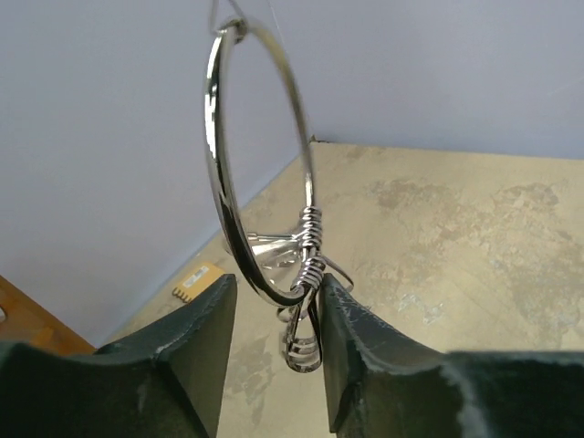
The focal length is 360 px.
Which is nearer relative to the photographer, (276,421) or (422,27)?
(276,421)

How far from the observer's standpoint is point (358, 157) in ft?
2.549

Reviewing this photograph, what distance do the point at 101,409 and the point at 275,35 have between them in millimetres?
866

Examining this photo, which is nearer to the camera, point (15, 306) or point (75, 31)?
point (15, 306)

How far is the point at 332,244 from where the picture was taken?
59.9 centimetres

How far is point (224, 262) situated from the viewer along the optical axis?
662 millimetres

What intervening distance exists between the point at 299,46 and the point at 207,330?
817 millimetres

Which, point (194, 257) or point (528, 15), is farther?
point (194, 257)

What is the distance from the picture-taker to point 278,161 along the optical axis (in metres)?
0.873

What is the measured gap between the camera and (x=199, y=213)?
74.0 cm

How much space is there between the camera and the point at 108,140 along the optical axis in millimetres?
588

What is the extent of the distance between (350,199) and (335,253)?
13.8 centimetres

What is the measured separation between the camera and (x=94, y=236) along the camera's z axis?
600 mm

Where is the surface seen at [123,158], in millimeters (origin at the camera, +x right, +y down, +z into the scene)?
(-300, -111, 611)

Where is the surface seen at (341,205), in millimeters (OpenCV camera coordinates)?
(85, -31, 669)

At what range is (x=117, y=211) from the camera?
620 mm

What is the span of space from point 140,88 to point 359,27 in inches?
16.53

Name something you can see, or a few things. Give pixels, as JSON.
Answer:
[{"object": "keyring", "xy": [216, 173]}]
